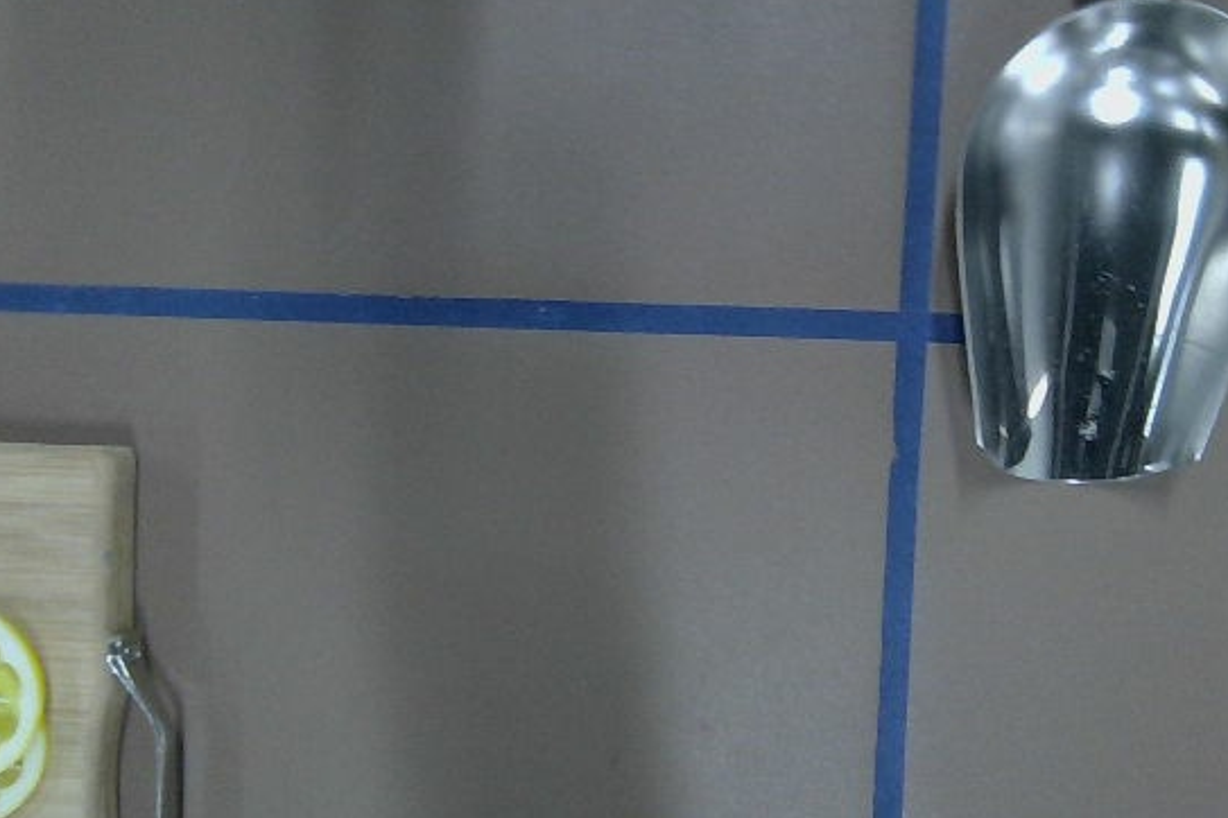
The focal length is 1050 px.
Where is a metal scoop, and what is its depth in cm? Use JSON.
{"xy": [1122, 249], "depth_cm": 32.0}
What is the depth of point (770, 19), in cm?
34.8
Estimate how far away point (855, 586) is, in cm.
35.5
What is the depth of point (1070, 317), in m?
0.33
